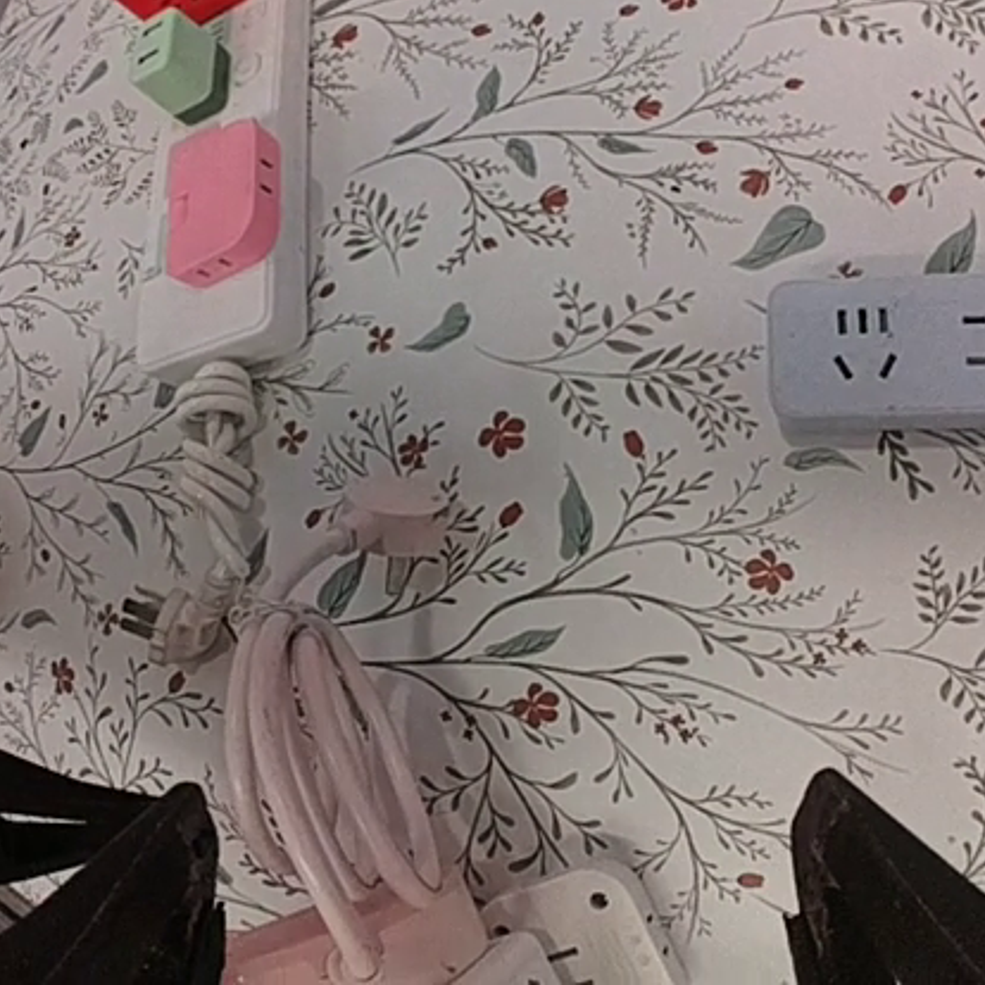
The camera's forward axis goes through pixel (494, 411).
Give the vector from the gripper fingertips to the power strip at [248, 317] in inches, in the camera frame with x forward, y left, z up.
8.6, 3.9, 3.5
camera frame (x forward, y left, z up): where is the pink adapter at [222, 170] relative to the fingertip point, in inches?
8.7, 4.5, 6.0
